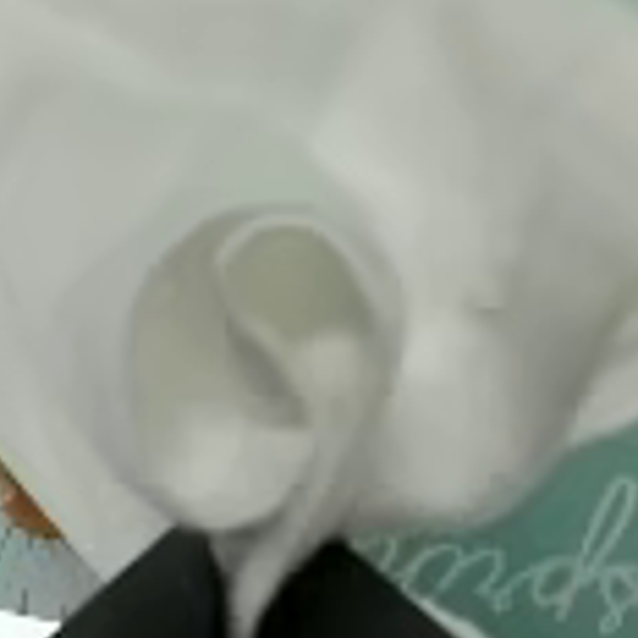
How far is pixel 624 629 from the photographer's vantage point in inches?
13.21

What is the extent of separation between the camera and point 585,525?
334 millimetres

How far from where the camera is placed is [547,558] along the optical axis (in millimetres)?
339

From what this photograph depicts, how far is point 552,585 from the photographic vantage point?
340 mm
